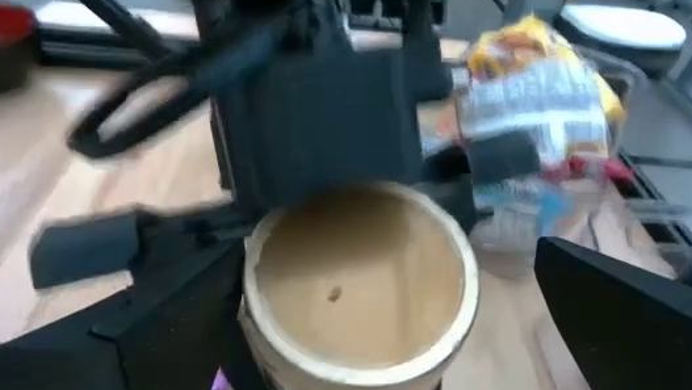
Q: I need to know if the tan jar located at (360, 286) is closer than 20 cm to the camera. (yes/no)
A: yes
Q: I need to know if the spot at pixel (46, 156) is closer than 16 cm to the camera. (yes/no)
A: no
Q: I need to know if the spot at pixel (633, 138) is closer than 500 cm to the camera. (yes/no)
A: yes
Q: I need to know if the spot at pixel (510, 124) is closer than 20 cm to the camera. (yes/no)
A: no
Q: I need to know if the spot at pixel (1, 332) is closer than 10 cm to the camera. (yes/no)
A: no
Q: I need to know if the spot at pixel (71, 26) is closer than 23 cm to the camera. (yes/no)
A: no
